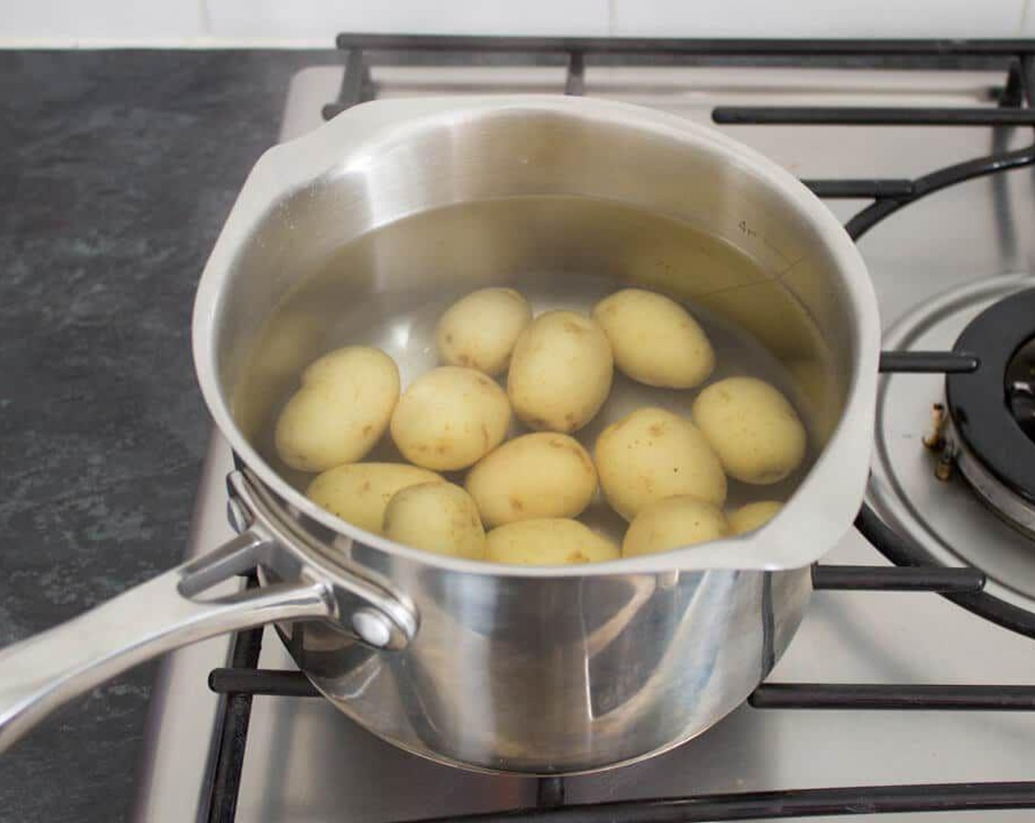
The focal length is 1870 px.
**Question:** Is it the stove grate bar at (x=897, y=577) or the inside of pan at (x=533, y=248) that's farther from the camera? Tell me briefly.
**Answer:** Farther: the inside of pan

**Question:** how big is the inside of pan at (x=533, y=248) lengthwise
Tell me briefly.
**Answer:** I'd guess 206 millimetres.

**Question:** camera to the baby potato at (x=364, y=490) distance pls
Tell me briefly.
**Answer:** Roughly 583 millimetres.

